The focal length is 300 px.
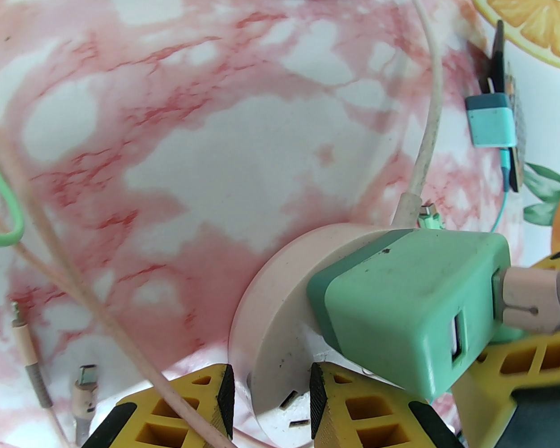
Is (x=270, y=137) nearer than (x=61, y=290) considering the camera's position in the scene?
No

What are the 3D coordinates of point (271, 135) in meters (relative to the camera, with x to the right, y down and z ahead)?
(-0.003, -0.033, 0.111)

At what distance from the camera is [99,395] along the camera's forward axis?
0.264ft

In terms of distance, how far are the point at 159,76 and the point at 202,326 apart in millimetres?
89

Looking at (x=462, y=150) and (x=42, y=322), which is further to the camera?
(x=462, y=150)

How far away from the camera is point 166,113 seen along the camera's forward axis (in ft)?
0.30

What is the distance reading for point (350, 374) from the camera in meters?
0.08

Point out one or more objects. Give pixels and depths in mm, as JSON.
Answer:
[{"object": "round pale-pink socket", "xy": [278, 309], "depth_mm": 84}]

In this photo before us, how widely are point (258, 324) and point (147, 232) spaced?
45 millimetres

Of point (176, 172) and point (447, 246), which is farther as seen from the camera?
point (176, 172)

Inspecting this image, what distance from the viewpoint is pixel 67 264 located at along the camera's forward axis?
3.00 inches

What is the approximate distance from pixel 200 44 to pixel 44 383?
0.440 ft

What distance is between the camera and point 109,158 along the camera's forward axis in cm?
8.2

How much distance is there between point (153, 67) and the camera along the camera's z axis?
86mm

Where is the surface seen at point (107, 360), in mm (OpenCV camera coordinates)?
(-59, 47, 83)

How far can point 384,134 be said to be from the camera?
0.14m

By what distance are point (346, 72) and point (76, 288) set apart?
0.472 feet

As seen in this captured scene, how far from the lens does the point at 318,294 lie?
0.273 feet
